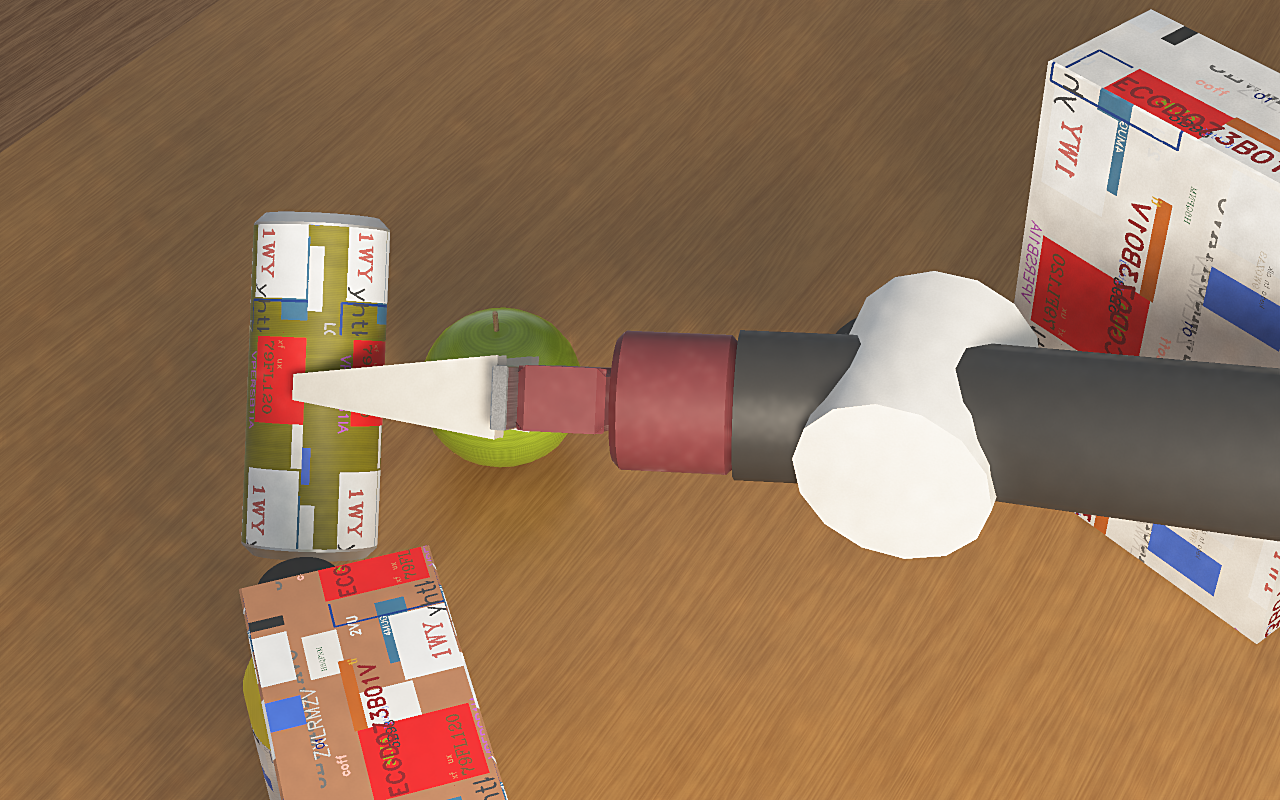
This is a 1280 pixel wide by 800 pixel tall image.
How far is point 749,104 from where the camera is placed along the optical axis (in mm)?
1133

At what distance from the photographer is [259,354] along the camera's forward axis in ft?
2.396

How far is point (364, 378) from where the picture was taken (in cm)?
70.9

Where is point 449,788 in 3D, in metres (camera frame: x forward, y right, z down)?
(0.507, -0.051, 0.104)

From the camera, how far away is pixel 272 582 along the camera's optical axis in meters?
0.565

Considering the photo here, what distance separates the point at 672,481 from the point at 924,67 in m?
0.392

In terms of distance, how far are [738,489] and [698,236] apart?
19.8 cm

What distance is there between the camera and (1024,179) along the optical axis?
3.508ft

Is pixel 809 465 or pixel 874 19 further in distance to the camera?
pixel 874 19

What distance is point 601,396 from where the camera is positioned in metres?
0.700

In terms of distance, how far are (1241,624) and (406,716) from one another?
1.419 feet

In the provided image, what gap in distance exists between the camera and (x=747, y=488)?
0.889m

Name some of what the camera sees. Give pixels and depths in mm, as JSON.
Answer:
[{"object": "can", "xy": [309, 332], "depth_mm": 722}]

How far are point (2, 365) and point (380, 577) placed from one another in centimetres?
47.8

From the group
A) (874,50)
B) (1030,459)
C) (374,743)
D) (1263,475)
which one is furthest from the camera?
(874,50)

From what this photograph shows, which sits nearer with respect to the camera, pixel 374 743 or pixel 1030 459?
pixel 374 743

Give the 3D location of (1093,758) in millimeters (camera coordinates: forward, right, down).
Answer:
(769, 184, 146)

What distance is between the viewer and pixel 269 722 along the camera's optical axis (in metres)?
0.525
